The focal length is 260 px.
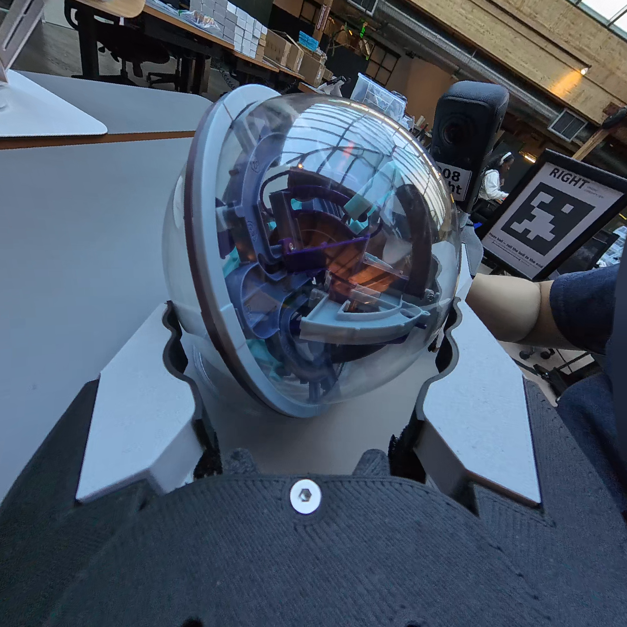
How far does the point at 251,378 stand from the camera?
0.09 meters

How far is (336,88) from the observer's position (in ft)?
4.98

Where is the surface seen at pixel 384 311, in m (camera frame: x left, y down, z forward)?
(-0.028, -0.001, 0.102)

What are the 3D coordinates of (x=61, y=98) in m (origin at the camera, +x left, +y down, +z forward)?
(0.328, -0.279, 0.342)

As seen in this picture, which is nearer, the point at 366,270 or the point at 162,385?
the point at 162,385

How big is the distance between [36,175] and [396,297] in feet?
1.10

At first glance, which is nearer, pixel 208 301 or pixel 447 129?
pixel 208 301

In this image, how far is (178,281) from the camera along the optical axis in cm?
9.8

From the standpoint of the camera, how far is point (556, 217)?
0.74 meters

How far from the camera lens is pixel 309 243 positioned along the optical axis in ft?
0.33

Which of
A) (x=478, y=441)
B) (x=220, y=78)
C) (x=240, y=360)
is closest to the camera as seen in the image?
(x=478, y=441)

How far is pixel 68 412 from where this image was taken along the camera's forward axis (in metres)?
0.07

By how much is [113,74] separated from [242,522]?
3595 millimetres

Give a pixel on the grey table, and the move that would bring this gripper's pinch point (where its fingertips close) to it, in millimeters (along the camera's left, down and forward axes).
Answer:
(68, 237), offset (193, -46, 55)

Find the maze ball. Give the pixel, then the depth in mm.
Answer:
(312, 251), 99 mm

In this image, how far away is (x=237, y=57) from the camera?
253.8cm

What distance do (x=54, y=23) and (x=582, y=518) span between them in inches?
215.55

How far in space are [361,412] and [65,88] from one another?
1.937ft

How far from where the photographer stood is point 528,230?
79.9 cm
